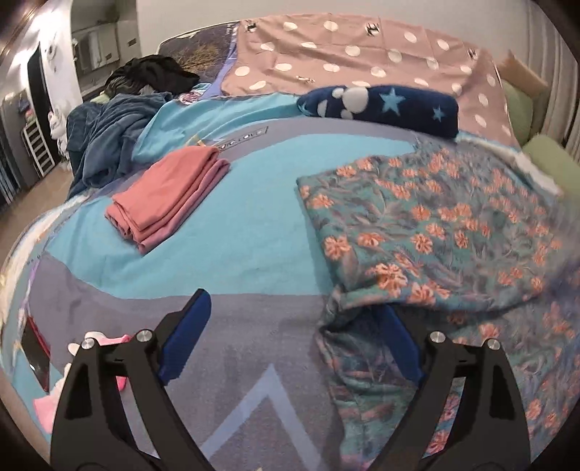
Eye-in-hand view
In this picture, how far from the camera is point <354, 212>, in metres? It's roughly 0.172 m from the lens.
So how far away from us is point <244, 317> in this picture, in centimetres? Maybe 13.6 cm.
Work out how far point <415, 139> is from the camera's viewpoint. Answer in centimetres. Close to 30.7 cm.
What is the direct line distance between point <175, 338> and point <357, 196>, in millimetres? About 180 mm, straight-line.
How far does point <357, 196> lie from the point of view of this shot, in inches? Somewhere near 7.7 in.
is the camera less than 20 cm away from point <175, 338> yes
